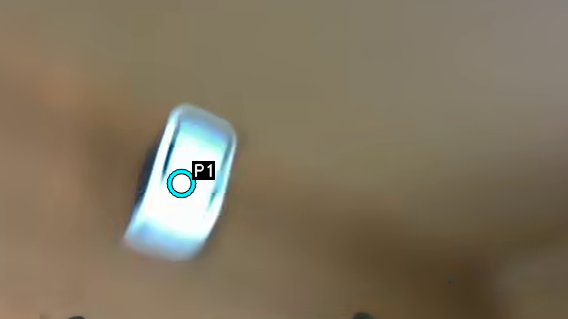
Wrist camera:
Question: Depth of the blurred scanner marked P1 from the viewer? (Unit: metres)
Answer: about 0.524 m

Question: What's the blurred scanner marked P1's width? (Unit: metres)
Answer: about 0.099 m

